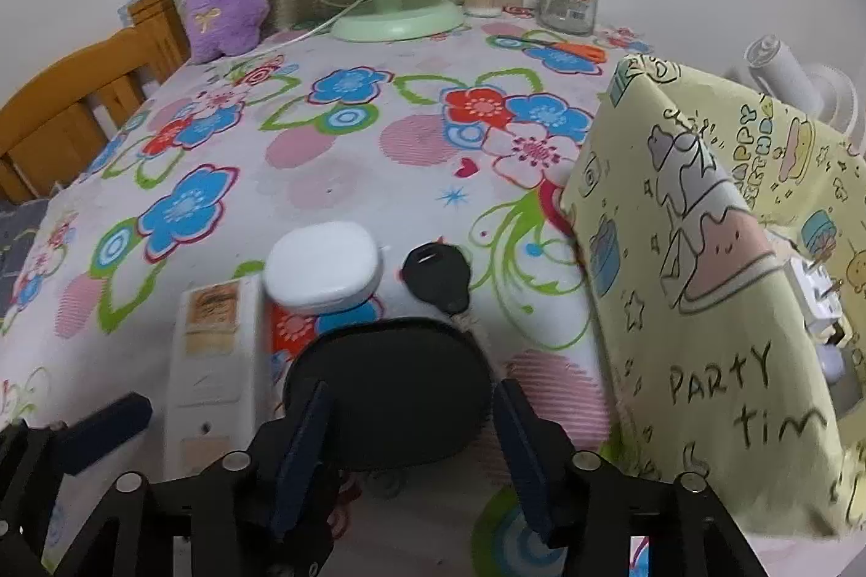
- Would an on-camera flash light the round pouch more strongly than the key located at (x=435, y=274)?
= yes
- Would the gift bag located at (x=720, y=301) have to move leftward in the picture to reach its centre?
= yes
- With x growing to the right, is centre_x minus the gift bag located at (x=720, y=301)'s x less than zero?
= yes
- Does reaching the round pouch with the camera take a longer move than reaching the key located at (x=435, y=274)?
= no
